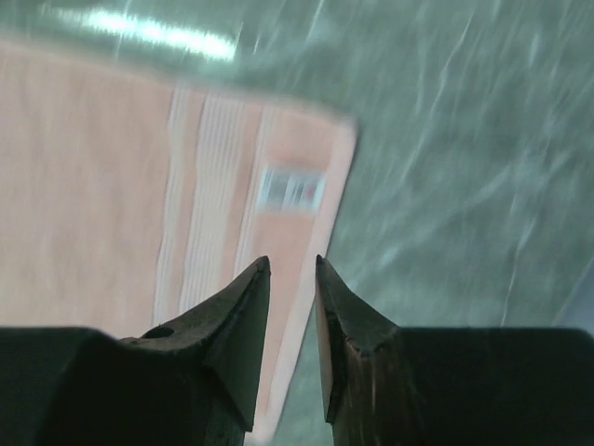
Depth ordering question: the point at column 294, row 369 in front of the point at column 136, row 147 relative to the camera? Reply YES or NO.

NO.

